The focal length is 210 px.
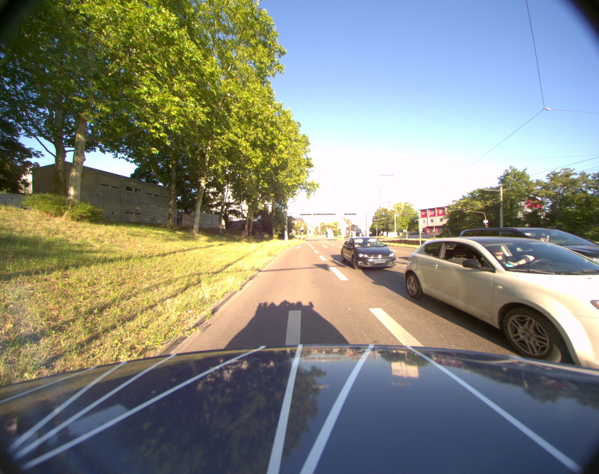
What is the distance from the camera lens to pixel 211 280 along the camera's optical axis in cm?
815

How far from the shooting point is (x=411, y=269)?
502 cm

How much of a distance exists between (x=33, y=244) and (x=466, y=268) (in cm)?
1216

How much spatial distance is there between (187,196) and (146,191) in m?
7.26

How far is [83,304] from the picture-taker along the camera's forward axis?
14.3 ft

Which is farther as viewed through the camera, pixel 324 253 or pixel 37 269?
pixel 324 253

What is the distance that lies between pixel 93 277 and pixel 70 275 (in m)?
0.43

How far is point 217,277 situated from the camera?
8658mm

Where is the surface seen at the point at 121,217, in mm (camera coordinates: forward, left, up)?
(24971, 21269, 2556)

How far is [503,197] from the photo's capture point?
160 ft

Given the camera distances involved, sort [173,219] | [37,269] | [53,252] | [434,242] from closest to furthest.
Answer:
[37,269], [53,252], [173,219], [434,242]

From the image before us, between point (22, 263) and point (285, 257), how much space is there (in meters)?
13.0

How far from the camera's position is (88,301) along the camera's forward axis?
4576 millimetres

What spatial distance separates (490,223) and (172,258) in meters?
63.6

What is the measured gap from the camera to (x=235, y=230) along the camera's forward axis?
43.6m

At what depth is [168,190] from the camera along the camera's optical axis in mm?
27009

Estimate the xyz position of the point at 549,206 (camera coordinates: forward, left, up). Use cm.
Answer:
(3556, -4204, 556)

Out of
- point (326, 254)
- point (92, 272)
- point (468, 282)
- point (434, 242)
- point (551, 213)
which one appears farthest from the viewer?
point (551, 213)

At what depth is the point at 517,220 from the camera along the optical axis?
41.0 metres

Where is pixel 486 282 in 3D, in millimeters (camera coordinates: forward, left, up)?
(3026, -2674, -621)

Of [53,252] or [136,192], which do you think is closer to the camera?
[53,252]

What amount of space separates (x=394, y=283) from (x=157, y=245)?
1240cm

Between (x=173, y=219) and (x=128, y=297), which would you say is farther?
(x=173, y=219)
